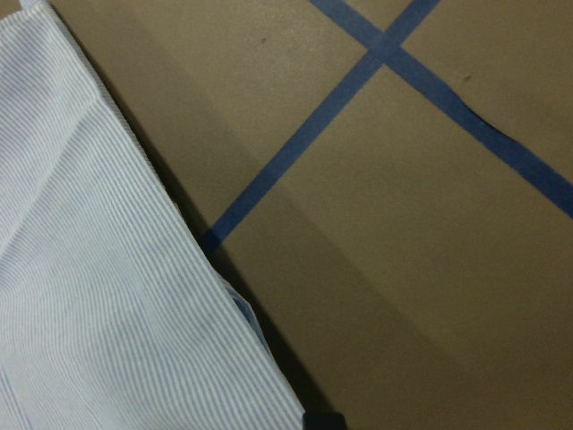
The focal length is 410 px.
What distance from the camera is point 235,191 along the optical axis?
21.2cm

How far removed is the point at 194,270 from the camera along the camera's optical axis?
0.202 metres

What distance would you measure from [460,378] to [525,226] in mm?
68

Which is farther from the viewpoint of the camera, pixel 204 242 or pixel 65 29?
pixel 65 29

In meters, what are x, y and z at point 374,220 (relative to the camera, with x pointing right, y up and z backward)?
(0.040, -0.003, -0.188)

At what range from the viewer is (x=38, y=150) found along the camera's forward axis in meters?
0.253

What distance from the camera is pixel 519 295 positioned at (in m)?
0.167

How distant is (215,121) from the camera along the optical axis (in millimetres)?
219

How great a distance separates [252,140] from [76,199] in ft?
0.365

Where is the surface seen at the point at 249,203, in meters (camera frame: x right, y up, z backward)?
(-0.019, 0.005, -0.209)

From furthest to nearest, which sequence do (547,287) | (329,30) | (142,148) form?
(142,148)
(329,30)
(547,287)

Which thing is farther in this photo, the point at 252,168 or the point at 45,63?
the point at 45,63

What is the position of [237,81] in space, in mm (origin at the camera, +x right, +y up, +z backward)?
(-26, 69, -216)

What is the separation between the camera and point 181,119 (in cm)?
22.6

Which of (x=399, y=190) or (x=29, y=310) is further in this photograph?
(x=29, y=310)

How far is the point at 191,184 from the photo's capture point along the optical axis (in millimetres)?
221

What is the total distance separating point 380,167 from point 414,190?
0.018 m

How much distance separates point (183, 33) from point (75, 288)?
0.155 metres

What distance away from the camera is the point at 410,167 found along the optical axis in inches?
7.25

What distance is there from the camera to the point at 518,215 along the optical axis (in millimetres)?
169

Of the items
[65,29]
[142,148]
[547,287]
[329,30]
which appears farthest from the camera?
[65,29]

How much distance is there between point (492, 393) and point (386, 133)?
4.65 inches

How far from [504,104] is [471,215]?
0.159 ft
